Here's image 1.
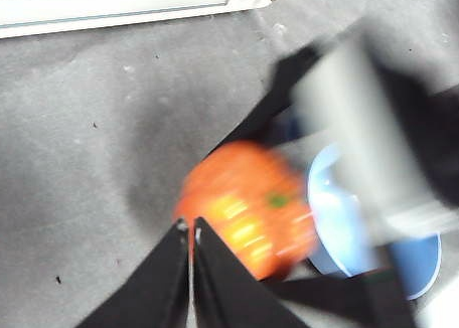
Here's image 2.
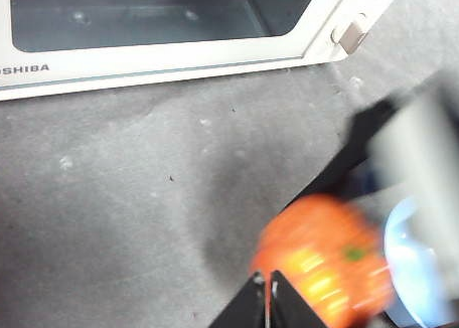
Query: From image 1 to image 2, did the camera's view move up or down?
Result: Up.
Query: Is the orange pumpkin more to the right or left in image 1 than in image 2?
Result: Left.
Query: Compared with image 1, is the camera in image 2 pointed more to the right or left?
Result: Left.
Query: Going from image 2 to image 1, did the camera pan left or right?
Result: Right.
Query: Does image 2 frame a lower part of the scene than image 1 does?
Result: No.
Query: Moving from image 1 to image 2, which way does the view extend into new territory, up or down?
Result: Up.
